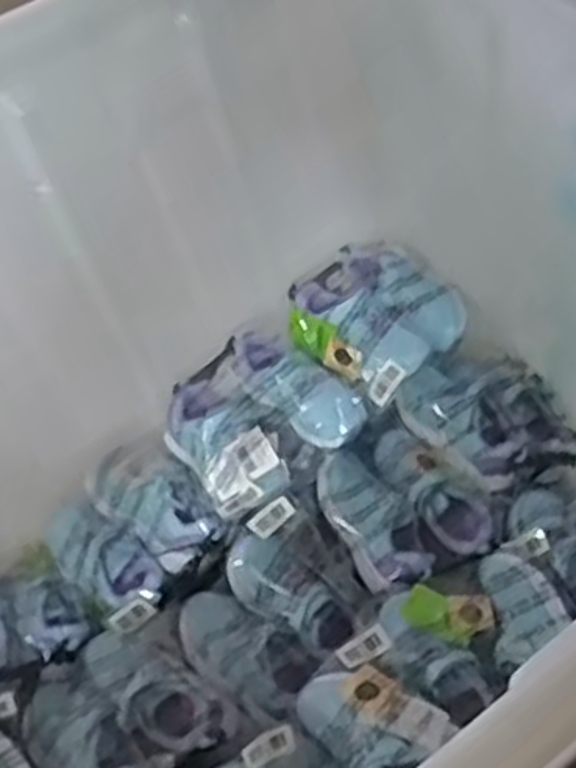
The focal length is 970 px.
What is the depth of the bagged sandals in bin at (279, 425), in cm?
109.0
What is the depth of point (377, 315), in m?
1.105
